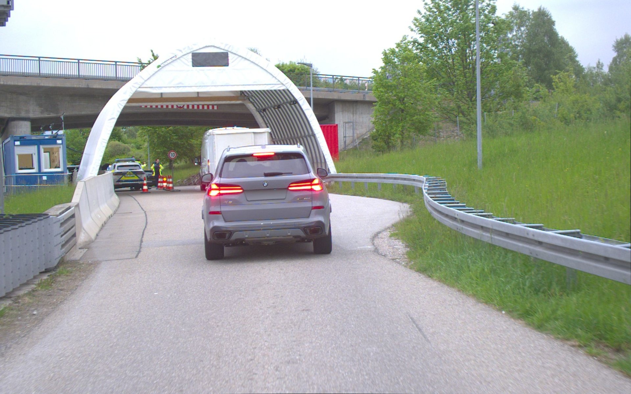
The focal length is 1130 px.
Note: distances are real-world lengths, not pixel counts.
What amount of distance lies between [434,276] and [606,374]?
21.7 ft

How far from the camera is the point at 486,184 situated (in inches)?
1264

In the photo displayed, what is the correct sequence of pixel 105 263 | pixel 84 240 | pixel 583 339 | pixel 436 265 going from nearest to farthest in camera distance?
pixel 583 339, pixel 436 265, pixel 105 263, pixel 84 240

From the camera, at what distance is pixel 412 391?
755 centimetres

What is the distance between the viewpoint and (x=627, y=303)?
9921 mm

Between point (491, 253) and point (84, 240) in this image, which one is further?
point (84, 240)

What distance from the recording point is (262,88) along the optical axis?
1946 inches

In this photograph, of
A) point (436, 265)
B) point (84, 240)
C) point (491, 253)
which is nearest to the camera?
point (491, 253)

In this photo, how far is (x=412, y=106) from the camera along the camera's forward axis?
6032 centimetres

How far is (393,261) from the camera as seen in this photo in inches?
655

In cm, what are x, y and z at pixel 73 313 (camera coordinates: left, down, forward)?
(267, 133, 1254)

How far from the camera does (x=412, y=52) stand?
60.7m

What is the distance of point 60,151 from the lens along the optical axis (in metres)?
56.9

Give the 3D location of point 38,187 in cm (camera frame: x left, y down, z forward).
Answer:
(1224, -26, 5019)

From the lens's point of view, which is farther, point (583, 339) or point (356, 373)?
point (583, 339)

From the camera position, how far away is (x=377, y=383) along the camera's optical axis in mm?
7816

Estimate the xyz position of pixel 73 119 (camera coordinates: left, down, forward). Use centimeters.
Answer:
(1546, -473, 7249)

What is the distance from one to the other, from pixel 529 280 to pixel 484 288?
3.03 ft

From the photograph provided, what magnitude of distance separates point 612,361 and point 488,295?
341 cm

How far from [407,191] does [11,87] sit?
35.6 m

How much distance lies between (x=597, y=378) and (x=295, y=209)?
29.6 ft

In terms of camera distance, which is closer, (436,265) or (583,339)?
(583,339)

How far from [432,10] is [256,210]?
168 ft
